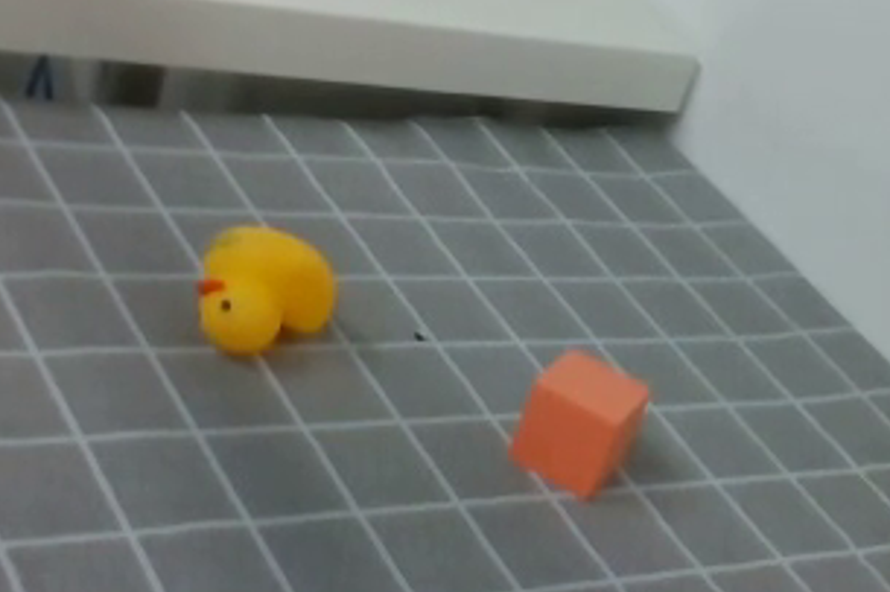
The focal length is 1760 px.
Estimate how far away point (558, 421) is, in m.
0.64
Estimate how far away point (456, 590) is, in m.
0.57
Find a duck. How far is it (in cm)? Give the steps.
Pixel: (269, 284)
Edge pixels: (199, 290), (334, 290)
Span in the image = 334 - 199 = 135 px
True span ≈ 4.9 cm
Depth = focal length × true span / span in the image = 1760 × 4.9 / 135 = 63.9 cm
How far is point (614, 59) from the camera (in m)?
0.94
